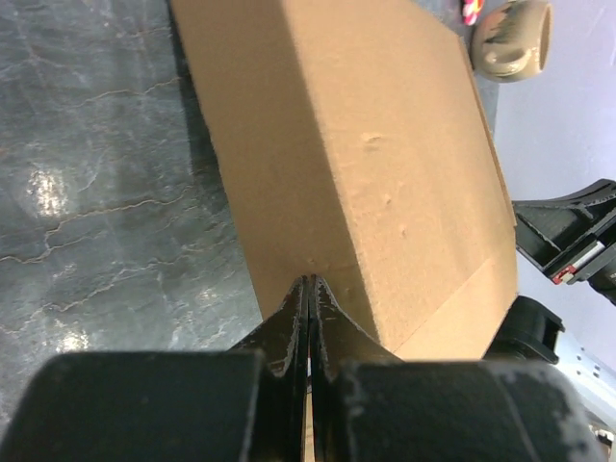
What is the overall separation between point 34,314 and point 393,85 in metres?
0.190

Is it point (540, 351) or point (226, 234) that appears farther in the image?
point (540, 351)

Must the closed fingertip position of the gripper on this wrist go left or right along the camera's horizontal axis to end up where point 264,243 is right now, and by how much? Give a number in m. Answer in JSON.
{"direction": "left", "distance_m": 0.018}

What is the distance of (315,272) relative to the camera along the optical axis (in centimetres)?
13.9

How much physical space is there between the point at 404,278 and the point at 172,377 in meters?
0.128

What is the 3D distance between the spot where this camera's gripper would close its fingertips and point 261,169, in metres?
0.047

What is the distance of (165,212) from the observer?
0.192 m

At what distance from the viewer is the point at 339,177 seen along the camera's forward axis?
5.22 inches

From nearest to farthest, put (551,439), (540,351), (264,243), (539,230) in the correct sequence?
(551,439) < (264,243) < (539,230) < (540,351)

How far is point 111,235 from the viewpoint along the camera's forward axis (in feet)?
0.564

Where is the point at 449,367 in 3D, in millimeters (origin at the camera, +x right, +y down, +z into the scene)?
(12, 12, 33)

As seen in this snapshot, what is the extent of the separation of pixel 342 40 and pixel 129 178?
0.373ft

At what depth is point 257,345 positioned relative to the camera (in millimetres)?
79

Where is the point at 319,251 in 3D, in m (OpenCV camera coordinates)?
(0.002, 0.007, 0.137)

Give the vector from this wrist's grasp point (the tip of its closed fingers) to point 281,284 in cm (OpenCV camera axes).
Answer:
(-1.1, 0.2, 0.2)

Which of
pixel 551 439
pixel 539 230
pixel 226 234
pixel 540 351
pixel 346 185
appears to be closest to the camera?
pixel 551 439

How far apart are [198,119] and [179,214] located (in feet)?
0.168

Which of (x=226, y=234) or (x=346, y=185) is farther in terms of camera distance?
(x=226, y=234)

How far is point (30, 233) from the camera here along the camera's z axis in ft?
0.482

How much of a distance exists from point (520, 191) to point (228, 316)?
68.4 centimetres

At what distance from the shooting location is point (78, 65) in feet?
0.497

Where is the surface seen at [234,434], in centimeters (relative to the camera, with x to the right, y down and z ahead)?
(-0.7, 1.7, 3.2)

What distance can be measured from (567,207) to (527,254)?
53mm

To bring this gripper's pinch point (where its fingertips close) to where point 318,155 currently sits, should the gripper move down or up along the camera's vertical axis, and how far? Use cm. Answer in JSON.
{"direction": "up", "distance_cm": 4.6}

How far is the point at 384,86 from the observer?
0.178 m

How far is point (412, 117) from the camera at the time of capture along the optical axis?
19.6 cm

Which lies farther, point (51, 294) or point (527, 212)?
point (527, 212)
